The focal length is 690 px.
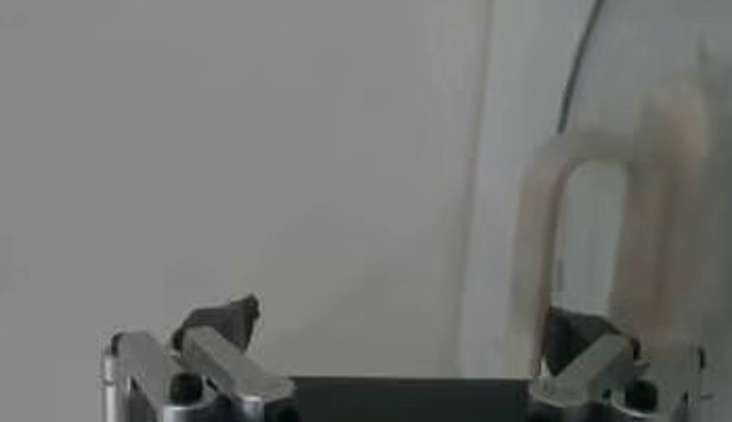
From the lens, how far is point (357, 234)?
0.521 m

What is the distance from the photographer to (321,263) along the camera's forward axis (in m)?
0.527

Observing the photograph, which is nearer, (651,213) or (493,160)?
(651,213)

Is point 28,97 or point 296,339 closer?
point 28,97

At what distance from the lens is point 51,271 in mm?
515

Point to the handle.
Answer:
(628, 208)

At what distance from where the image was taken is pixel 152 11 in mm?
457

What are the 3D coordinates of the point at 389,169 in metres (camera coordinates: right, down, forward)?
(0.017, -0.031, 0.505)

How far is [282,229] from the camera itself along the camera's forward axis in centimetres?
51.6

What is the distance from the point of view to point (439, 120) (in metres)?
0.495

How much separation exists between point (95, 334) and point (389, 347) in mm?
225

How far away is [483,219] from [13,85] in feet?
1.103

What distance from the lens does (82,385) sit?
0.548 meters

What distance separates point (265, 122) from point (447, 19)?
5.80 inches

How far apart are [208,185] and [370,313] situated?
0.158 m

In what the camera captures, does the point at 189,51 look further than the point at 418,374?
No

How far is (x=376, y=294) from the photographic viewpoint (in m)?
0.538

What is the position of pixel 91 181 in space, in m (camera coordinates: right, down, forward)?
(-0.197, -0.022, 0.494)
